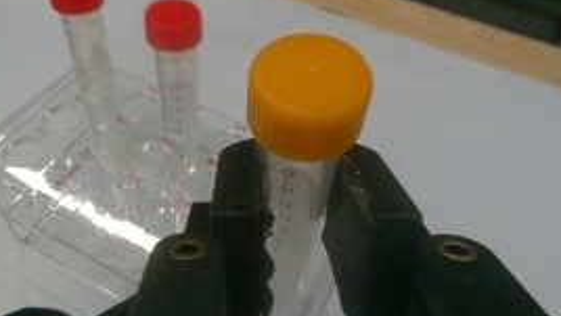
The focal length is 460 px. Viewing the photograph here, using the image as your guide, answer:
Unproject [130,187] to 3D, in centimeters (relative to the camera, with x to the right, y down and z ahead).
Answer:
(-6.2, 1.2, 18.3)

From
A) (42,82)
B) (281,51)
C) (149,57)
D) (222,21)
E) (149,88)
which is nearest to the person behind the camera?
(281,51)

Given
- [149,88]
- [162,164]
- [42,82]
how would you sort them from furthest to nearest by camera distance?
[42,82] → [149,88] → [162,164]

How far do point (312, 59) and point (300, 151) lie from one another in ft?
0.043

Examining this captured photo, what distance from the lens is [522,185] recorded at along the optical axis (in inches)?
11.96

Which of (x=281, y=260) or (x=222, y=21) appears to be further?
(x=222, y=21)

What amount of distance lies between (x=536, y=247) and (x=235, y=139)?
192 millimetres

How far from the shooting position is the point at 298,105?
0.198 feet

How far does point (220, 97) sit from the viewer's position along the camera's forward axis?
0.320 meters

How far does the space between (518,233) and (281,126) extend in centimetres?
26.2

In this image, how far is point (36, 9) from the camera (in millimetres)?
359

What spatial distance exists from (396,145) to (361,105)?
25.8cm

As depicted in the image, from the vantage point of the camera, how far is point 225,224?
0.241 ft

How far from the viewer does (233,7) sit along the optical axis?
1.292 feet

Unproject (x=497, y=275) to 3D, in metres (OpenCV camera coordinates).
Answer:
(0.030, 0.017, 0.066)

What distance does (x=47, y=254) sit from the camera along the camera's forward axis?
0.750 ft

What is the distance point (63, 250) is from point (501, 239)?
0.807ft

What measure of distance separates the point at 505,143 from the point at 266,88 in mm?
307

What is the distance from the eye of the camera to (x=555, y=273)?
0.868 feet

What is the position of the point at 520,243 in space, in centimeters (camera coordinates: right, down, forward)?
(13.9, 5.0, 27.4)

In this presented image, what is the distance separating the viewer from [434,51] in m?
0.387

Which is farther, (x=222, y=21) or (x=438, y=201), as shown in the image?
(x=222, y=21)
